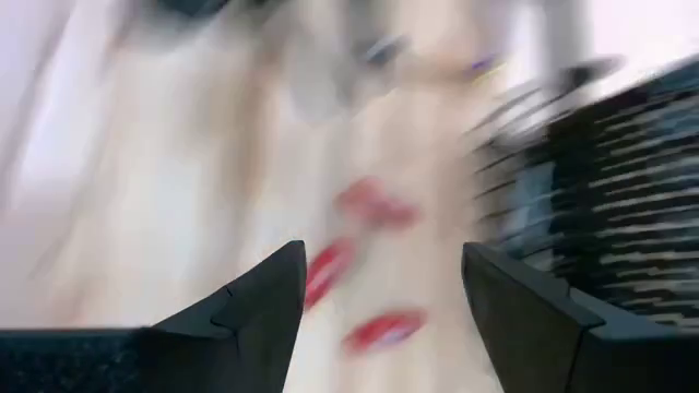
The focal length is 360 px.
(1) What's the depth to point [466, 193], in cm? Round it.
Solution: Roughly 41 cm from the viewpoint.
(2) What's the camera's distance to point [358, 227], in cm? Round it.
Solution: Approximately 35 cm.
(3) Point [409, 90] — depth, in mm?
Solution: I'd say 412 mm.
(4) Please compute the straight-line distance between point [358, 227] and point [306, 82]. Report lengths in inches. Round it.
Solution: approx 6 in
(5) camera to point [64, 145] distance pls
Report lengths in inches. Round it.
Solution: I'd estimate 11 in.
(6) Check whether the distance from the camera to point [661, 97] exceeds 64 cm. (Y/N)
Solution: N.
